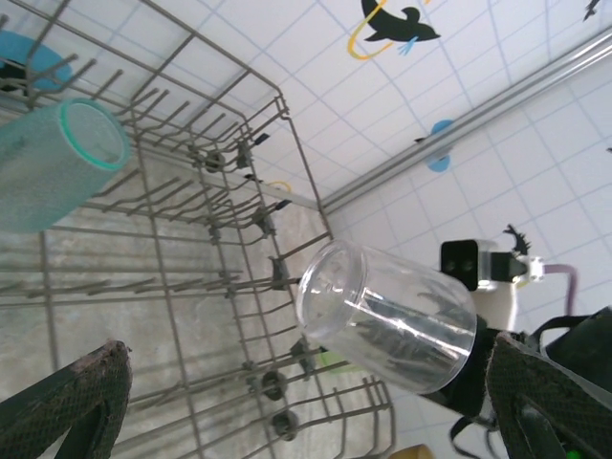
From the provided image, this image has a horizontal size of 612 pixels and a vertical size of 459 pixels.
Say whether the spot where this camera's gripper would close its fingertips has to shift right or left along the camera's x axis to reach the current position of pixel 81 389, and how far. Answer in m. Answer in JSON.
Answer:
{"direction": "left", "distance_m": 0.046}

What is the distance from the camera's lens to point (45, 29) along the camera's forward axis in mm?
350

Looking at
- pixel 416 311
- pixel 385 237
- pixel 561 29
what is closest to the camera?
pixel 416 311

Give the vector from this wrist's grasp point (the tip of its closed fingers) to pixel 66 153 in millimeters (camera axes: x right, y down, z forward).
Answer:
(-155, -83, 143)

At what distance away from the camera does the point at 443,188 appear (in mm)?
767

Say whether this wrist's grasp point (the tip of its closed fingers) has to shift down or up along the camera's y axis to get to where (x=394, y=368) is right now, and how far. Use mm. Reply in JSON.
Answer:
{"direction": "down", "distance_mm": 38}

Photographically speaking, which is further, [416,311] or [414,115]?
[414,115]

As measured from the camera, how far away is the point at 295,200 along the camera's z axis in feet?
2.63

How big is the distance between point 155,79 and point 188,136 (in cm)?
10.7

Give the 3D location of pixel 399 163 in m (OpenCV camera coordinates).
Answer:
(0.201, -0.145, 0.798)

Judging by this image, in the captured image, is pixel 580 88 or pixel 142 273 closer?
pixel 142 273

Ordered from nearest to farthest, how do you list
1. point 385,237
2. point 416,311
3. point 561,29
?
point 416,311, point 561,29, point 385,237

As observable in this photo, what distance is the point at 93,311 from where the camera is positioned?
0.35m

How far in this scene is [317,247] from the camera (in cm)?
76.3

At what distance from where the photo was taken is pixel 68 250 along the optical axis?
0.35 metres

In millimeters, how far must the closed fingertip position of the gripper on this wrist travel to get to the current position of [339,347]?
100

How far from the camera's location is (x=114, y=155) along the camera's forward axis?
0.27 meters

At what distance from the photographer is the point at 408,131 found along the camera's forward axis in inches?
28.67

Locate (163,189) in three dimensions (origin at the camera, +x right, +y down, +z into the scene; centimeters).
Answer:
(-18.2, -5.3, 48.0)

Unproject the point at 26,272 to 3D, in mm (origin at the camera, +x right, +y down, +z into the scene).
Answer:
(-238, 35, 316)

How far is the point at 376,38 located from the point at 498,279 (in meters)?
0.37

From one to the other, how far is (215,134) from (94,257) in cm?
26.9

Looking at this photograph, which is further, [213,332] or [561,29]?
[561,29]

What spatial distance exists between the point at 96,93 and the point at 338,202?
1.819 ft

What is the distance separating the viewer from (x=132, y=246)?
412 mm

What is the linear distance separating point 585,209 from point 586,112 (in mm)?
171

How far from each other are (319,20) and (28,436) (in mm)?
480
